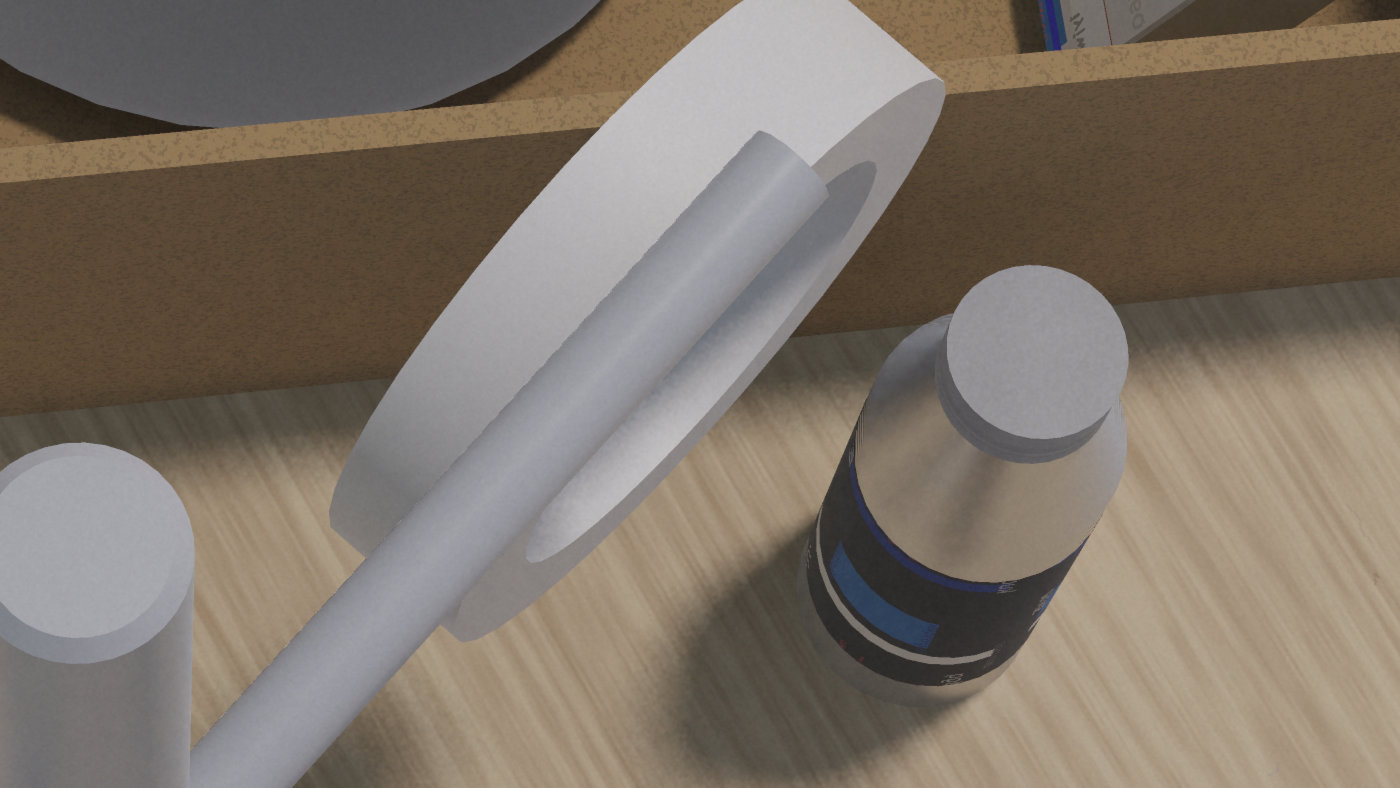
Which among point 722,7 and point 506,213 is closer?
point 506,213

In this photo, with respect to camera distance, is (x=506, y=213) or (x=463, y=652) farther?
(x=463, y=652)

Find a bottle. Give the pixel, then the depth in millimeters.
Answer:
[967,488], 820 millimeters

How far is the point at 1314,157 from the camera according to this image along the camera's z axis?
889 millimetres

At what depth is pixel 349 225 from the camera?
2.795 ft

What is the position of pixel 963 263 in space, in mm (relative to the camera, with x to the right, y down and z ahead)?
(49, -24, 917)

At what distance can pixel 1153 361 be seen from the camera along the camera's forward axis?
95.0cm

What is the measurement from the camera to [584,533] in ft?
2.399

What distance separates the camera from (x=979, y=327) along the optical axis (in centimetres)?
80.1

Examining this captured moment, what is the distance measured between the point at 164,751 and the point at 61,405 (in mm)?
411

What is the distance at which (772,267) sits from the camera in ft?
2.435

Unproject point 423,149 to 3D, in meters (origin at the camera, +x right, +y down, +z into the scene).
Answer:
(-0.046, -0.041, 0.823)

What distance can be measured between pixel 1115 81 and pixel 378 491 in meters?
0.207

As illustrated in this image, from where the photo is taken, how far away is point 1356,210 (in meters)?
0.920

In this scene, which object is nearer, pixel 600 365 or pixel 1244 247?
pixel 600 365

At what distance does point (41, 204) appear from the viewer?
0.822 meters

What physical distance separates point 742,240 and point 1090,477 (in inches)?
7.69

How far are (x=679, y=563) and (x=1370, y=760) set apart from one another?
13.6 cm
